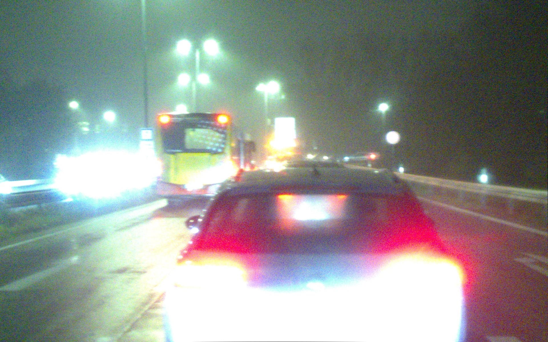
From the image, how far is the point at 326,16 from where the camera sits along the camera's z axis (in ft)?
17.1

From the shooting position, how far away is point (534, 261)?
585 inches

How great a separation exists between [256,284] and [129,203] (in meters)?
29.3

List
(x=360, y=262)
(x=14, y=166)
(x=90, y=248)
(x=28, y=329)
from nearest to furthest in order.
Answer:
(x=360, y=262), (x=28, y=329), (x=90, y=248), (x=14, y=166)

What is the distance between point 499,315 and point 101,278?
5.44 metres

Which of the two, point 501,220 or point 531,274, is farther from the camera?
point 501,220

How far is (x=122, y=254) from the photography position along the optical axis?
16.0 metres

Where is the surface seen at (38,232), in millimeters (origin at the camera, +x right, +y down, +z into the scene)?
(-4973, 1380, 20784)

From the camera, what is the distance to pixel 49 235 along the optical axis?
64.6 ft

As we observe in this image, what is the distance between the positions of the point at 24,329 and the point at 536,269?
25.5ft

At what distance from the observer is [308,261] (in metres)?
5.08

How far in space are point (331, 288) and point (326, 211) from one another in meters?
0.43

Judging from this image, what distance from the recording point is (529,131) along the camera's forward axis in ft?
155

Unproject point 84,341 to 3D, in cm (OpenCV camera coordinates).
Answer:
(-159, 147, 830)

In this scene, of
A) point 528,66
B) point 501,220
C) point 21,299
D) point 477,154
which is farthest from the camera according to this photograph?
point 477,154

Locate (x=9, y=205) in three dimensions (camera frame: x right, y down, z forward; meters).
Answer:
(-5.91, 0.85, 22.01)

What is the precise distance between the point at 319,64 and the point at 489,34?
147 feet

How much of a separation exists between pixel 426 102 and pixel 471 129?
15649mm

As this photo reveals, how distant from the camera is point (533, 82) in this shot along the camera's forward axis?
3745cm

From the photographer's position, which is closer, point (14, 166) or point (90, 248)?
point (90, 248)

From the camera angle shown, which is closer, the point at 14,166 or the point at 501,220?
the point at 501,220

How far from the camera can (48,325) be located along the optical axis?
9111 millimetres

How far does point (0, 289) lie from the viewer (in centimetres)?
1150
